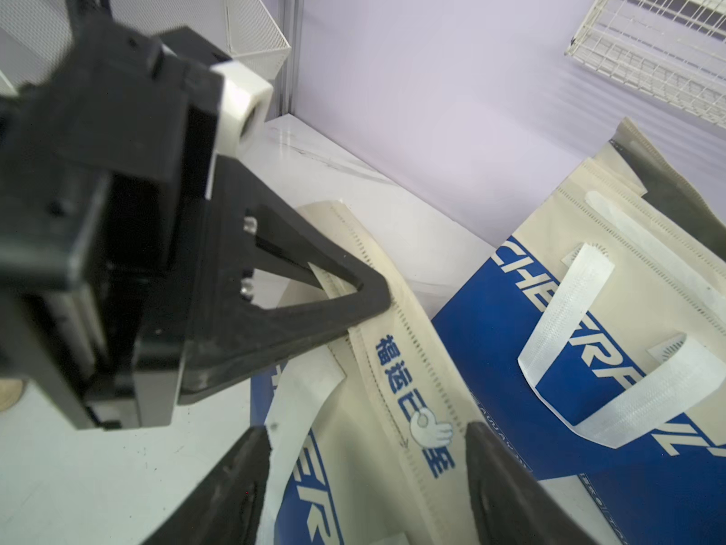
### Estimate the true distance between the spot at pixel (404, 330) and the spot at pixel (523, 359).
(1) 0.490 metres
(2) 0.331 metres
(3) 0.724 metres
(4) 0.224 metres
(4)

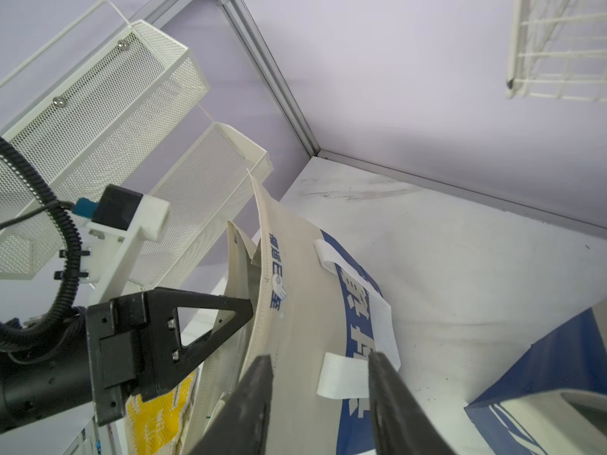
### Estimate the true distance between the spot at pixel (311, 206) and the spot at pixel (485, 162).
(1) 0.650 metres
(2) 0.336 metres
(2)

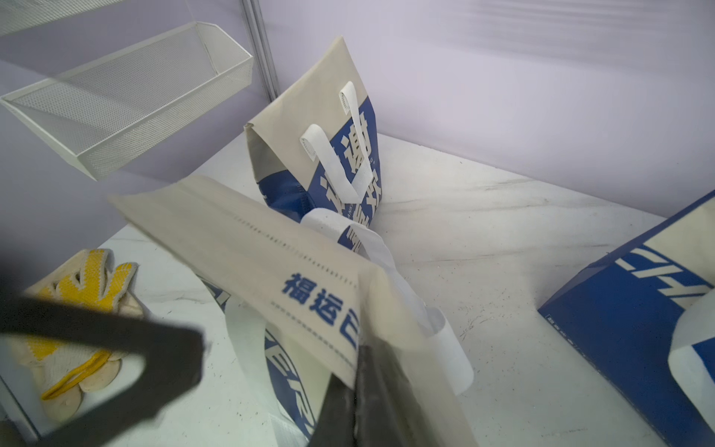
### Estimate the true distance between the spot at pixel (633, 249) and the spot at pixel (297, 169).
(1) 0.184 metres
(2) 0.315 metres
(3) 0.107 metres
(2)

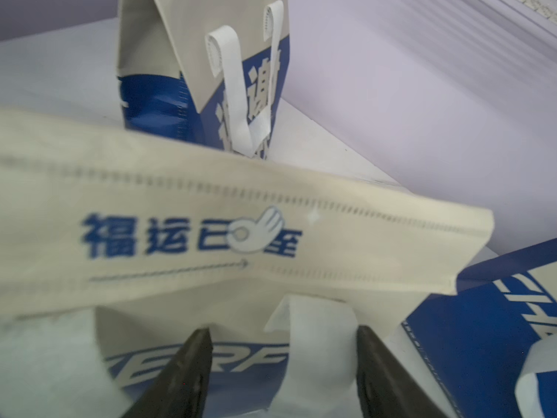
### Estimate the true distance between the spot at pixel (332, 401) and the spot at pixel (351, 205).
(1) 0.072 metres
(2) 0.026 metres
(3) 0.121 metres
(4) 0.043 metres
(1)

